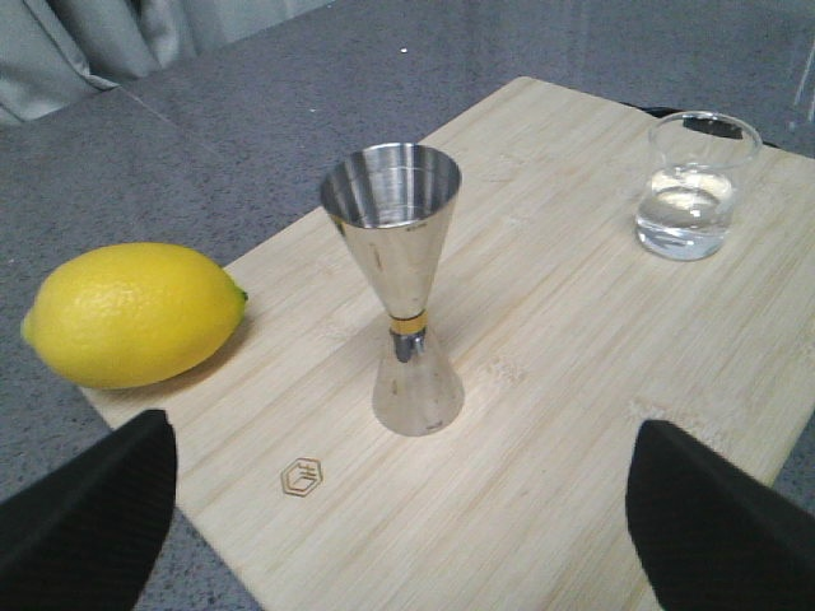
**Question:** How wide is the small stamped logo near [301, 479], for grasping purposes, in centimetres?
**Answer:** approximately 1.7 cm

